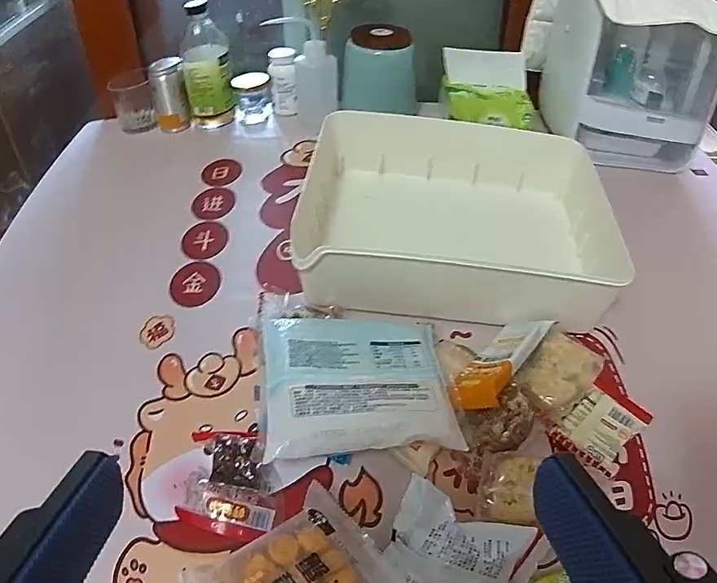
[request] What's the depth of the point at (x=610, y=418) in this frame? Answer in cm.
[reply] Somewhere near 38.2 cm.
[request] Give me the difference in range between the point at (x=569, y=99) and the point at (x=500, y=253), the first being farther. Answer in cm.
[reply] Roughly 8.9 cm farther from the camera.
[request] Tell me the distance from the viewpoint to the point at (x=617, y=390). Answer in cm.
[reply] Roughly 42.2 cm from the viewpoint.
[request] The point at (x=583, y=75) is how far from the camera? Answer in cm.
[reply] Somewhere near 57.3 cm.
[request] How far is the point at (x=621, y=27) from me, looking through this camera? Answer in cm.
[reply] It's 52.4 cm away.
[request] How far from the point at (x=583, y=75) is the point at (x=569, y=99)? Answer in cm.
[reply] 5.5 cm
